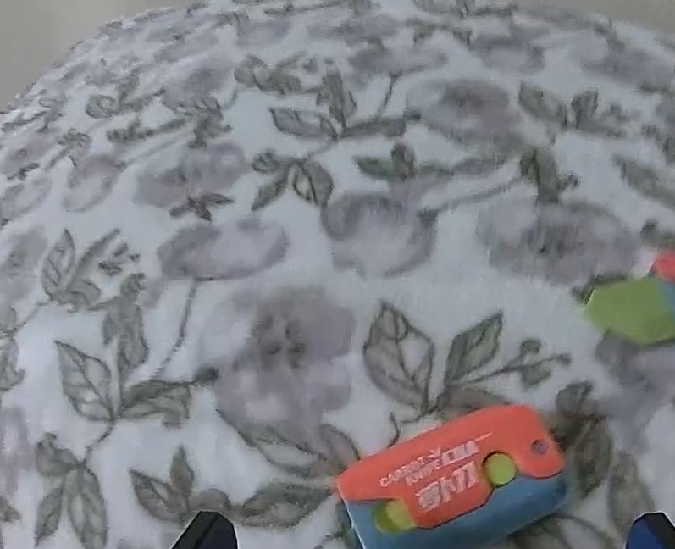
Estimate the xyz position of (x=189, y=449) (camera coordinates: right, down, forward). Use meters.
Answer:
(-0.061, 0.066, 0.194)

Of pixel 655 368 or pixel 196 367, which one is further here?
pixel 196 367

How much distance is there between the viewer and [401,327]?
8.30 inches

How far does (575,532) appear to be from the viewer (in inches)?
5.77

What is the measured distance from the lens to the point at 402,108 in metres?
0.312

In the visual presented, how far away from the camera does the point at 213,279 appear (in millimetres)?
247

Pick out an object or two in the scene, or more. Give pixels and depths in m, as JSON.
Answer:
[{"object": "flowered bedspread", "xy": [227, 335], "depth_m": 0.224}]

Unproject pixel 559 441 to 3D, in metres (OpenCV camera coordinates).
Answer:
(0.080, 0.059, 0.168)

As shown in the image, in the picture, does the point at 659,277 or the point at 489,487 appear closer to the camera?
the point at 489,487

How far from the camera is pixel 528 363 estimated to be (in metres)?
0.190

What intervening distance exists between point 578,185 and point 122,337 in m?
0.240

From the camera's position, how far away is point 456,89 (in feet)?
1.046

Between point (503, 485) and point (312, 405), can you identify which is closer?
point (503, 485)

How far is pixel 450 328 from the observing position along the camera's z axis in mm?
207

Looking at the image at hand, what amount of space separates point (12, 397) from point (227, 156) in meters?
0.184

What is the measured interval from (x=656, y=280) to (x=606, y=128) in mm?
131

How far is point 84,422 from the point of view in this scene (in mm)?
212

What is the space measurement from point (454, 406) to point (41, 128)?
446 millimetres
